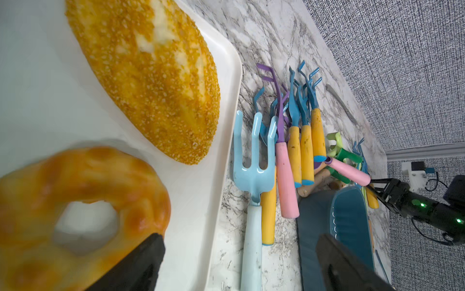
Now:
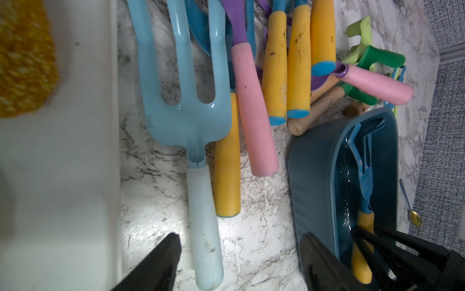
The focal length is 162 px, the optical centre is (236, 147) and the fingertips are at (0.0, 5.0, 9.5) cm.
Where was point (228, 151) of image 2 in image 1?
[270, 200]
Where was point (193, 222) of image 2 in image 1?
[249, 243]
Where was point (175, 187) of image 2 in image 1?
[236, 218]
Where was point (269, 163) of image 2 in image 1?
[293, 210]
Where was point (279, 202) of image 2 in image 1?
[291, 247]
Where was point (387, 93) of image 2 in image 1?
[355, 177]
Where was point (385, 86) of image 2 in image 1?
[353, 173]
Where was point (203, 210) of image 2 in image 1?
[257, 234]
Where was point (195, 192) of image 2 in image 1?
[253, 221]
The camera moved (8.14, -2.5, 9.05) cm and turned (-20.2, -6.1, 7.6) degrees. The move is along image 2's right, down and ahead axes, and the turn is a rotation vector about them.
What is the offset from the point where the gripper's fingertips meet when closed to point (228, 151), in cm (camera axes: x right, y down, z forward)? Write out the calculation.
Same point in image 1: (270, 200)
Lens distortion: small
With the camera's turn undone = (270, 200) rotated by (20.2, 6.1, -7.6) degrees = (290, 136)
Parallax in x = 290 − 228 = 62 px
Pixels from centre = 290 − 236 = 54 px
Depth = (focal length × move right − pixels from centre × move ahead) / parallax = (162 × 8.14 − 54 × 9.05) / 62 = (1318.68 − 488.7) / 62 = 829.98 / 62 = 13.4 cm
Right of the camera = (x − centre x) × depth / focal length = (228 − 236) × 13.4 / 162 = -0.7 cm
Down from the camera = (y − centre y) × depth / focal length = (151 − 147) × 13.4 / 162 = 0.3 cm
From the fingertips = (right, down, depth) − fingertips = (-0.7, 0.3, 13.4) − (0.0, 5.0, 9.5) = (-0.7, -4.7, 3.9) cm
Between the fingers? no
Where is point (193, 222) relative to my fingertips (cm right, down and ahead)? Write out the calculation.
Same point in image 1: (249, 243)
Lens distortion: small
With the camera's turn undone = (249, 243) rotated by (20.2, 6.1, -7.6) degrees = (272, 175)
Parallax in x = 272 − 193 = 79 px
Pixels from centre = 272 − 236 = 36 px
Depth = (focal length × move right − pixels from centre × move ahead) / parallax = (162 × 8.14 − 36 × 9.05) / 79 = (1318.68 − 325.8) / 79 = 992.88 / 79 = 12.6 cm
Right of the camera ≈ -3.4 cm
Down from the camera ≈ 5.4 cm
From the fingertips = (right, down, depth) − fingertips = (-3.4, 5.4, 12.6) − (0.0, 5.0, 9.5) = (-3.4, 0.4, 3.1) cm
Between the fingers? no
